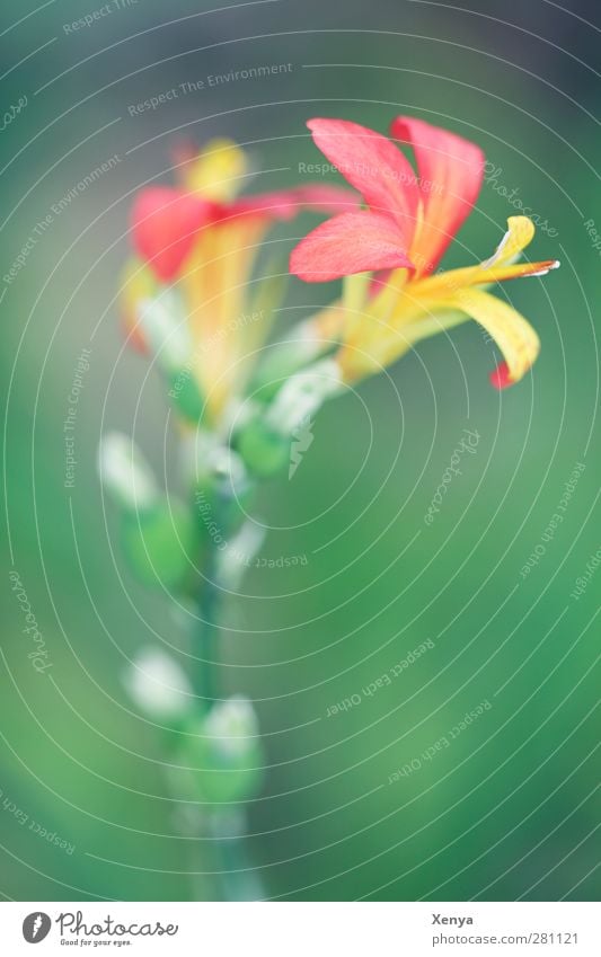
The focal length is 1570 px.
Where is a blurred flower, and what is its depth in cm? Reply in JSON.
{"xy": [211, 266], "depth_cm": 28.7}
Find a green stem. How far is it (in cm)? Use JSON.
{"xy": [208, 644], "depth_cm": 29.3}
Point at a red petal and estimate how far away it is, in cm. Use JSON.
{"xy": [440, 184], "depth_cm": 29.0}
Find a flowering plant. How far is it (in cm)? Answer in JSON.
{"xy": [274, 393], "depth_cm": 28.8}
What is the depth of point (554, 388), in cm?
29.7
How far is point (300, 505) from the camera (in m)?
0.293
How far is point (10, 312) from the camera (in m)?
0.292
